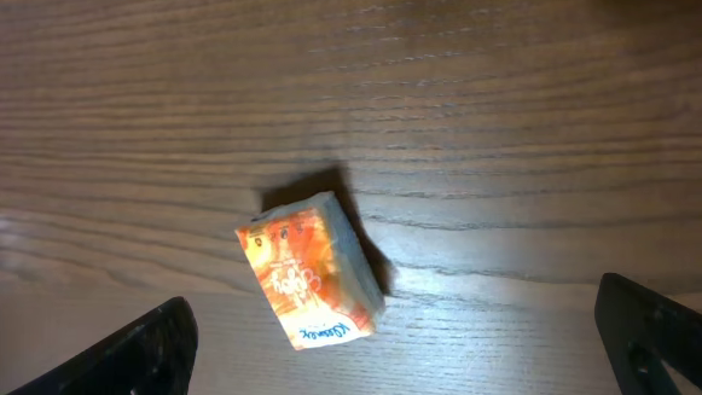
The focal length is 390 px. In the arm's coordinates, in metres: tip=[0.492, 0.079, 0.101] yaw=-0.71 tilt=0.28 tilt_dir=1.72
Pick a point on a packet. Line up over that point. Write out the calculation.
Packet: at (299, 239)
Where the gripper would land: (429, 194)
Error right in the image: about -0.057 m
Error up in the image: about -0.017 m
Image right, in the arm's axes = (cos(yaw), sin(yaw)) = (cos(-0.71), sin(-0.71)) = (0.758, -0.652)
Image up, in the arm's axes = (-sin(yaw), cos(yaw)) = (0.652, 0.758)
Move = error right * image right + error up * image up = -0.057 * (0.758, -0.652) + (-0.017) * (0.652, 0.758) = (-0.054, 0.024) m
Goal = tip + move = (0.492, 0.079) + (-0.054, 0.024) = (0.438, 0.103) m
Length of the move = sqrt((-0.054)^2 + 0.024^2) = 0.059 m
Lined up before moving (within 0.02 m)? 0.059 >= 0.02, so no
